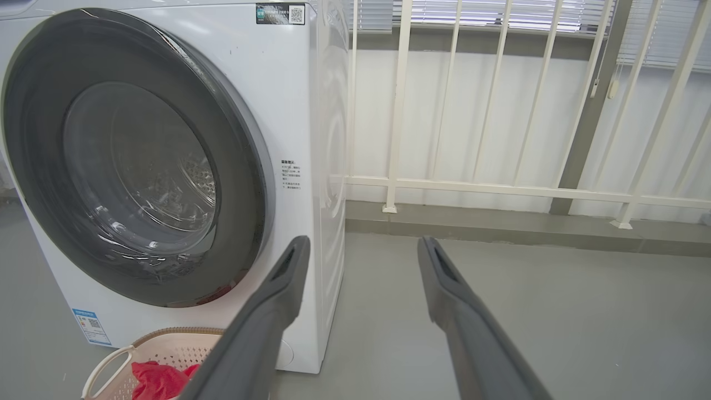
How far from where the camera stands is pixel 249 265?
0.429 metres

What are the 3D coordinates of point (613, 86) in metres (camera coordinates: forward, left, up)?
(1.037, -1.049, 0.452)

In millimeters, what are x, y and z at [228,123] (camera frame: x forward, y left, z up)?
(348, 159, 97)

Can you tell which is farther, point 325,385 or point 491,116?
point 491,116

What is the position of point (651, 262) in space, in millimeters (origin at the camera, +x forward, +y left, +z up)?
(977, -1144, -243)

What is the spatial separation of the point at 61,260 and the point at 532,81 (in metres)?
1.564

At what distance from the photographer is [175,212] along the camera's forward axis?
0.503 m

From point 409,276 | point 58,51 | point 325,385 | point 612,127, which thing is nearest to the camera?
point 58,51

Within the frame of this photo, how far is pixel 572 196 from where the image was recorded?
3.877ft

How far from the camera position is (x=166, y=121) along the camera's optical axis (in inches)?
16.94

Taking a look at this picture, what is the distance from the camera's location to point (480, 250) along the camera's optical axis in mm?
1085

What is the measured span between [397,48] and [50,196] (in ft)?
3.585

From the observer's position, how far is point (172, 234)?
0.512 metres

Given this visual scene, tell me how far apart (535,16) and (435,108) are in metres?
0.494

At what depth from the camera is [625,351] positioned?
24.58 inches

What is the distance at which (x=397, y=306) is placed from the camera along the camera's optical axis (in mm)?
782

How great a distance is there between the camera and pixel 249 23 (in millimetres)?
350

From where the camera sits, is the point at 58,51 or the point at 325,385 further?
the point at 325,385

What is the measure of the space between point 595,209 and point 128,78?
68.08 inches

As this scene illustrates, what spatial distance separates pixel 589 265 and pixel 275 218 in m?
1.160

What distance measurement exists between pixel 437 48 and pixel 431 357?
1066 mm

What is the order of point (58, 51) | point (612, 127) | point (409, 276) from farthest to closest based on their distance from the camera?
point (612, 127) → point (409, 276) → point (58, 51)
